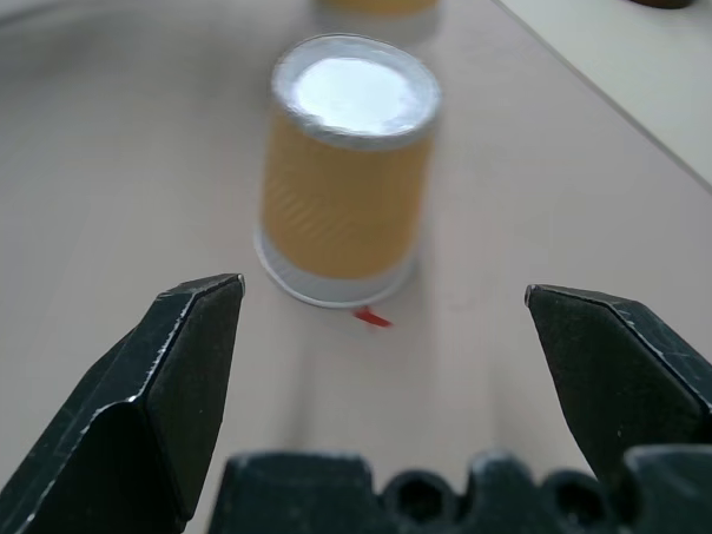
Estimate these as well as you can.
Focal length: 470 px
- lens-to-surface at (291, 301) distance (inches): 7.6
- distance between the surface at (406, 107) and the surface at (291, 301) (inches): 3.5
- more distant: the surface at (625, 408) or the surface at (481, 20): surface at (481, 20)
- Euclidean distance the surface at (350, 131) to the surface at (84, 454) (inches): 4.6
- estimated 3D distance, the surface at (625, 408) to the surface at (639, 133) (inches): 11.2
- measured depth of the surface at (350, 131) (inches): 5.7
- depth order the surface at (84, 454) vs the surface at (639, 133) - farther: surface at (639, 133)
